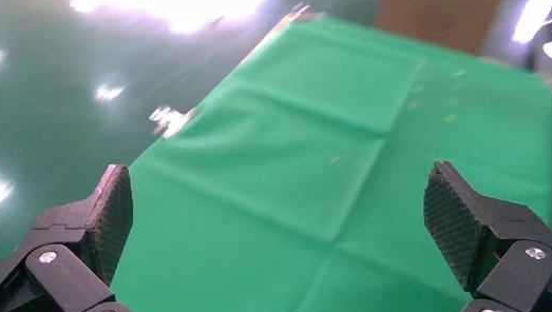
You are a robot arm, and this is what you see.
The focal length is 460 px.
distance from camera to the surface at (423, 65)? Roughly is fine. Use a full sentence.
From the lens, the surface at (423, 65) is about 38 in away.
How far back from the lens is the surface at (436, 132)? Roughly is fine. Use a full sentence.
In this image, the depth of the surface at (436, 132) is roughly 32 in.
Do you think the surface at (374, 244) or the surface at (453, 131) is closer to the camera? Use a full sentence.
In the comparison between the surface at (374, 244) and the surface at (453, 131), the closer to the camera is the surface at (374, 244).
How far is the surface at (448, 59) from where the picture was taken? Roughly is fine. Use a full sentence.
The surface at (448, 59) has a depth from the camera of 39 in.
In this picture, how far from the camera is the surface at (431, 133)? Roughly is fine. Use a full sentence.
The surface at (431, 133) has a depth from the camera of 32 in.
How far off is the surface at (440, 115) from whoever took this picture? Roughly is fine. Use a full sentence.
The surface at (440, 115) has a depth from the camera of 33 in.
